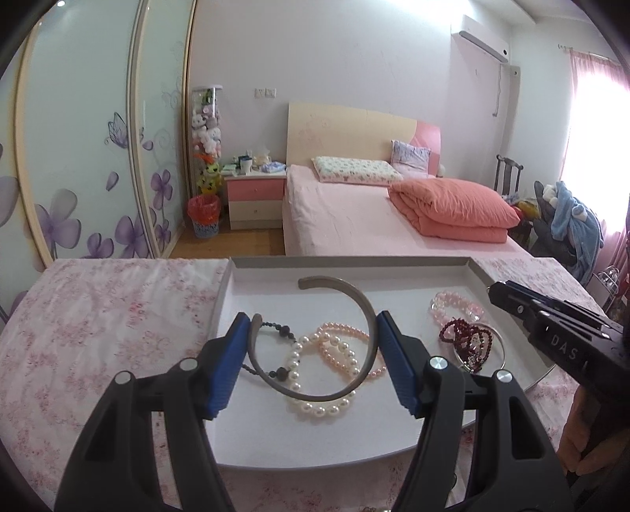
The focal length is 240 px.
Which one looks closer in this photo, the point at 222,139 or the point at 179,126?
the point at 179,126

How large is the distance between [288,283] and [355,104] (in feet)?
6.857

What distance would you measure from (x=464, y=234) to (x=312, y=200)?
859mm

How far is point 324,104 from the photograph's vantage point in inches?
68.07

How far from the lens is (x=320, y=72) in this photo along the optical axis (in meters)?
1.608

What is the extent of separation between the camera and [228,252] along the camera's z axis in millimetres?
1629

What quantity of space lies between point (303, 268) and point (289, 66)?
2.042 metres

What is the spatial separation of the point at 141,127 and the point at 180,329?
140.2cm

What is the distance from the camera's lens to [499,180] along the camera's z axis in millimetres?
1977

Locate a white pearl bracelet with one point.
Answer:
(315,410)

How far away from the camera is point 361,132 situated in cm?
188.4

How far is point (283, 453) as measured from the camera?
12.2cm

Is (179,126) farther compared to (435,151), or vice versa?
(435,151)

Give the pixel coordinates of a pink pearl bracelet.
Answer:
[342, 354]

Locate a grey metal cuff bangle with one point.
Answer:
(359, 300)

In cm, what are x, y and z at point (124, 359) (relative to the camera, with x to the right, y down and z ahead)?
(-17.7, 9.6, 15.8)

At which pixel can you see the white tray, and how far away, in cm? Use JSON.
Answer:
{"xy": [452, 268], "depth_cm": 30.2}

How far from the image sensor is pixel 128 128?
0.865 m

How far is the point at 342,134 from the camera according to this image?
1.871 m

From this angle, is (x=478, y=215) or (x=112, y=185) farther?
(x=478, y=215)

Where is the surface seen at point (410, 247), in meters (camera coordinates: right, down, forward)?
(0.424, -0.039, 1.015)
